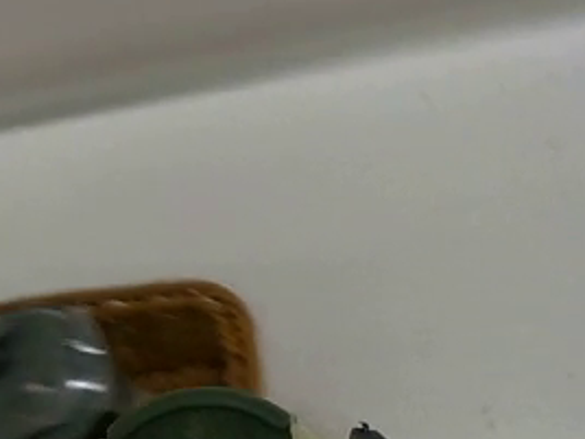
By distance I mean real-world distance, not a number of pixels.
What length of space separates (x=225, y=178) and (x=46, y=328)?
0.226m

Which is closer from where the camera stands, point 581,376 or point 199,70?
point 581,376

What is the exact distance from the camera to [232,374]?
14.51 inches

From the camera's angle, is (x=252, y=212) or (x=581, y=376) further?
(x=252, y=212)

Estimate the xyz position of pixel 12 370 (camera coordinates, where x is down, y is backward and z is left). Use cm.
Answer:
(5.3, -29.3, 9.9)

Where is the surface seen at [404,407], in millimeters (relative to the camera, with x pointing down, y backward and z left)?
(91, -414, -54)

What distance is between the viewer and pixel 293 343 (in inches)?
17.39

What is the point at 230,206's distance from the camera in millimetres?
499

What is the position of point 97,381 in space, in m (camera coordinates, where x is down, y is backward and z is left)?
(0.057, -0.297, 0.069)

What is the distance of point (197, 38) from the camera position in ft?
1.874

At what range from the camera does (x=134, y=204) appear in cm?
51.0

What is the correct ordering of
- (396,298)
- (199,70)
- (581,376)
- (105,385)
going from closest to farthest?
(105,385) → (581,376) → (396,298) → (199,70)

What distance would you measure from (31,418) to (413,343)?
211mm

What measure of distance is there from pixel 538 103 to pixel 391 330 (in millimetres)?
165

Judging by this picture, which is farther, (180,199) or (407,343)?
(180,199)

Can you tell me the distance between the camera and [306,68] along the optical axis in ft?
1.810

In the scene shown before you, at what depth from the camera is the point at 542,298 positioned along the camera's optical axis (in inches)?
17.22

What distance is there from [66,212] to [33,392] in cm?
24.0

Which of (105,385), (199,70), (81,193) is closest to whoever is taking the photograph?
(105,385)

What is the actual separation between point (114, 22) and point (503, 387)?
327 mm

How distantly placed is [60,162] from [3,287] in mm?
91

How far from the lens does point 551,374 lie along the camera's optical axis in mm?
413

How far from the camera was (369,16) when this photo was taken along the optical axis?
0.566 meters
